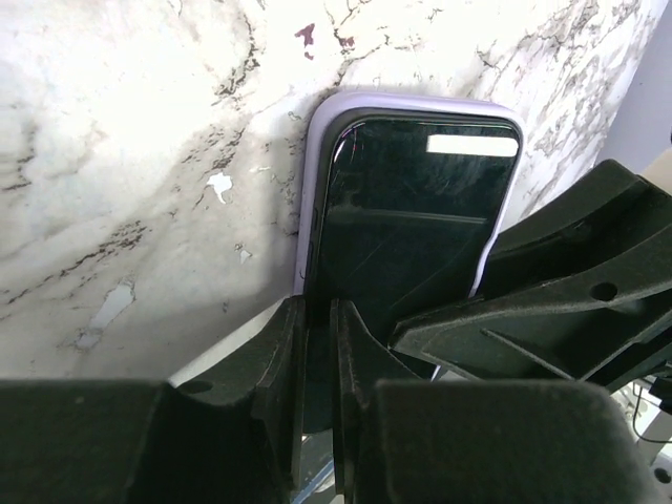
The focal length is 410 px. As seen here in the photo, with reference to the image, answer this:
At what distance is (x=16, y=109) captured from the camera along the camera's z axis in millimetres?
71

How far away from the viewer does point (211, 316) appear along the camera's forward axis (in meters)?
0.13

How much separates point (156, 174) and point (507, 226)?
344 mm

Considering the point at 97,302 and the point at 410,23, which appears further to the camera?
the point at 410,23

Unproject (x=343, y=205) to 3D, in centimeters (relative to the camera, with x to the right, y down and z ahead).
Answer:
(0.1, -1.6, 13.1)

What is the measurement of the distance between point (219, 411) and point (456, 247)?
0.417 ft

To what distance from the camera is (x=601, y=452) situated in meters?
0.03

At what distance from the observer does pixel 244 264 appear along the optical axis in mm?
133

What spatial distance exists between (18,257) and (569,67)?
0.35 meters

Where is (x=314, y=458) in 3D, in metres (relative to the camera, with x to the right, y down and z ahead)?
(-0.016, 0.132, 0.268)

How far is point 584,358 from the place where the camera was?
169 millimetres

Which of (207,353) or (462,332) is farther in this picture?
(462,332)

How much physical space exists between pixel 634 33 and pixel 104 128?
0.53m

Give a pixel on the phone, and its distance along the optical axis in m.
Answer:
(410, 209), 0.141 m

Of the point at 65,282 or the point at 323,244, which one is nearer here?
the point at 65,282

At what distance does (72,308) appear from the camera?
96mm

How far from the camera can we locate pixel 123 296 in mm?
105

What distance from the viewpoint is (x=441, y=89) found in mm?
177
